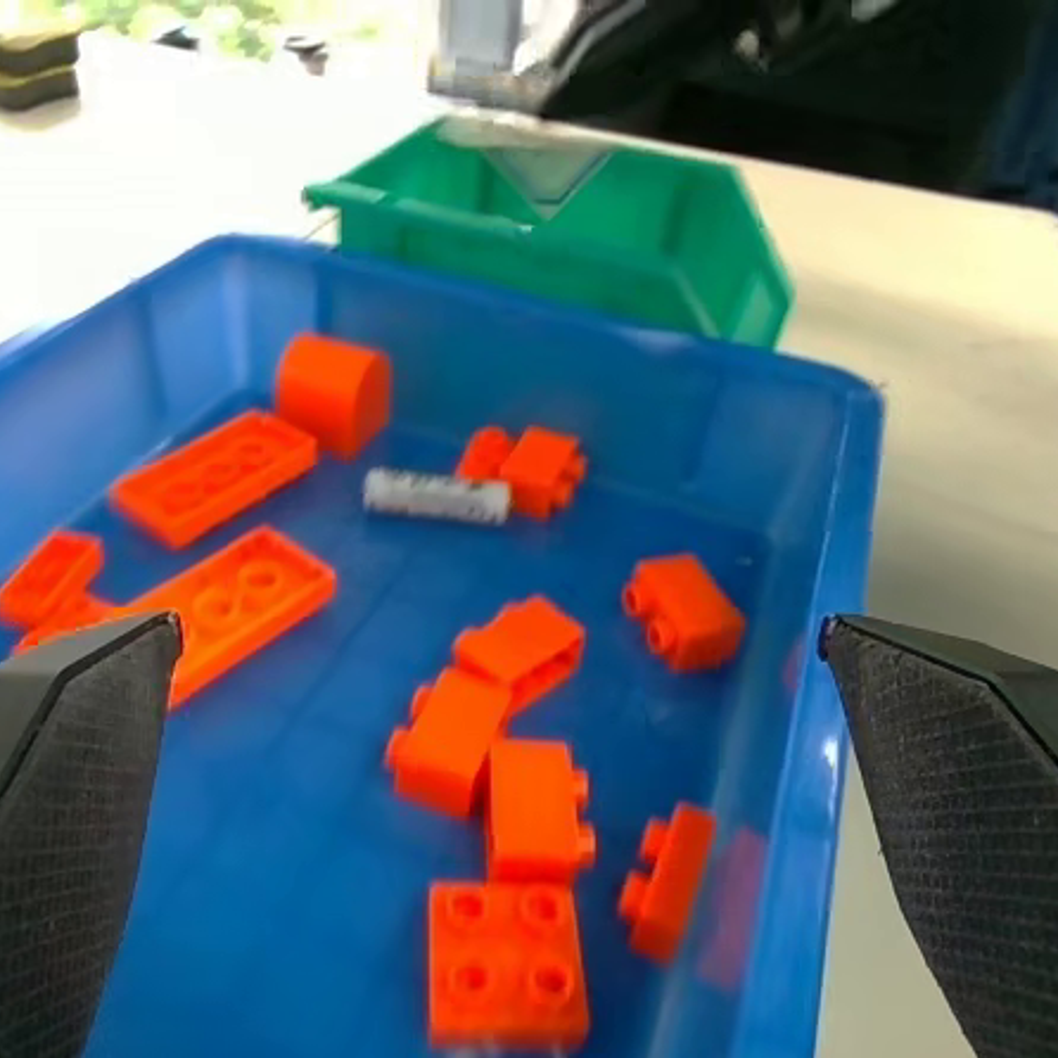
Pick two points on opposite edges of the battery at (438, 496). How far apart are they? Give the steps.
Real size ≈ 4.6 cm
Edge pixels: (362, 488), (509, 504)
Apparent size = √((509 - 362)² + (504 - 488)²) = 148 px
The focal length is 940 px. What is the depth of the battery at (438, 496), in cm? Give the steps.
Depth = focal length · real size / apparent size = 940 · 4.6 / 148 = 29.2 cm
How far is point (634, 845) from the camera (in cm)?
21.3
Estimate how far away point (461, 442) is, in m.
0.34
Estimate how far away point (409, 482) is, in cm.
29.5
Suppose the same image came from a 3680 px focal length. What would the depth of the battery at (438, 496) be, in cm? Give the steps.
Depth = focal length · real size / apparent size = 3680 · 4.6 / 148 = 114.4 cm
